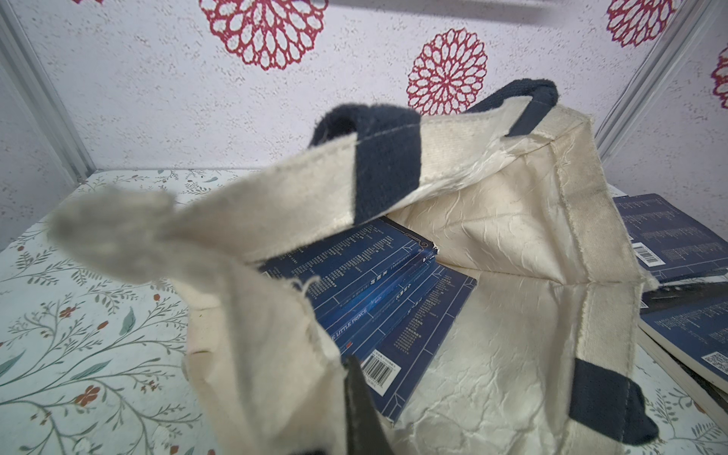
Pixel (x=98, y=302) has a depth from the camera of 285 millimetres.
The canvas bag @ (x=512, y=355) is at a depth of 230 millimetres.
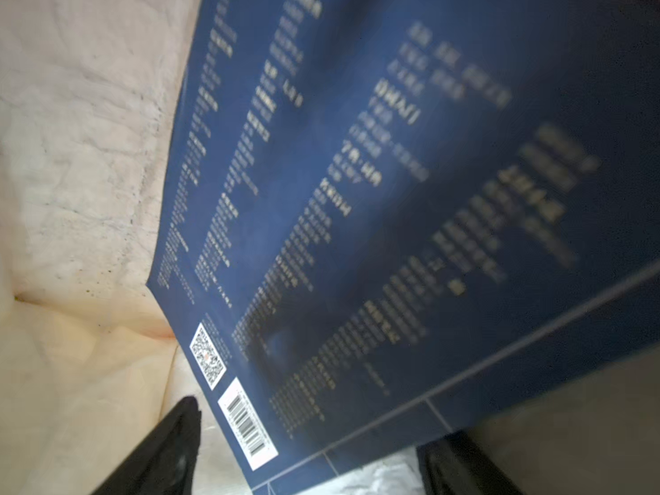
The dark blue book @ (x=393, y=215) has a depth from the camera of 72 millimetres.
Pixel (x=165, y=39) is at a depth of 99 millimetres.
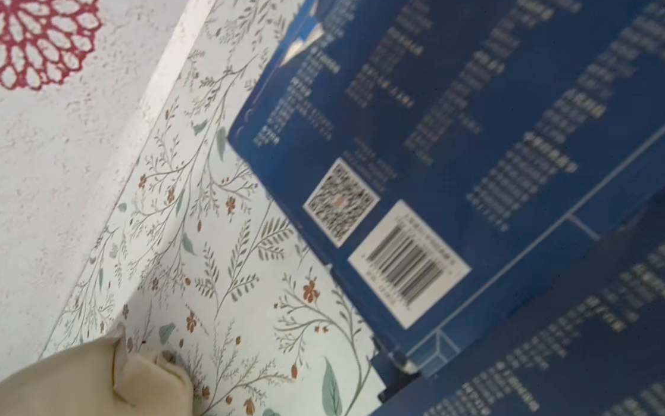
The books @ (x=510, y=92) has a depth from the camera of 147 millimetres.
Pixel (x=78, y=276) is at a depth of 541 millimetres.
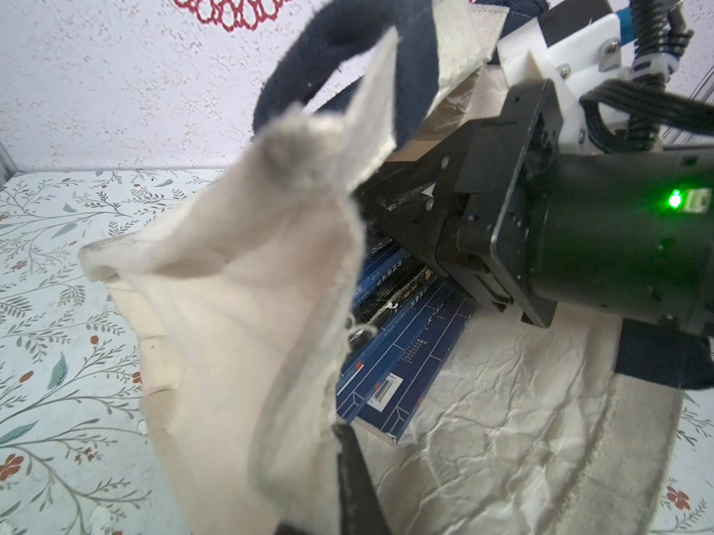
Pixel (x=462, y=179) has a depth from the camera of 115 millimetres.
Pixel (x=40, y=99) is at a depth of 419 millimetres.
